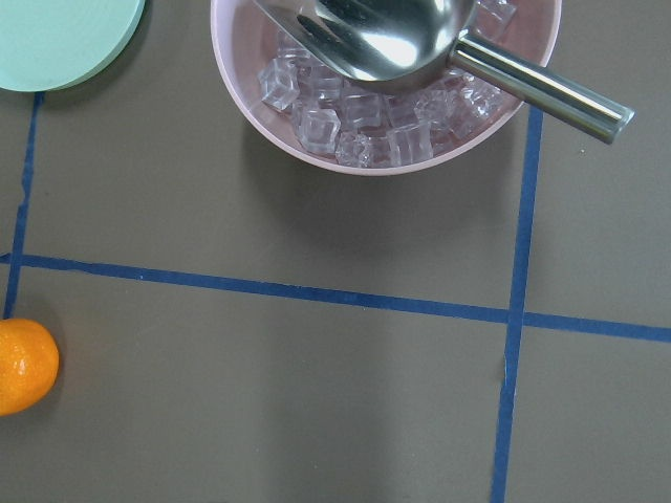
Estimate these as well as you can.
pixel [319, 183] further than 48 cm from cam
Nope.

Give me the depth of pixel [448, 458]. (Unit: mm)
Approximately 352 mm.

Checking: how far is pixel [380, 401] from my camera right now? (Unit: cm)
Approximately 36.0 cm.

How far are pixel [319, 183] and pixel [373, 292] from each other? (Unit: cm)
Approximately 9.3 cm.

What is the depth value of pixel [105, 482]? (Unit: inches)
Approximately 15.1 in.

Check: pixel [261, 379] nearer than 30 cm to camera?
Nope.

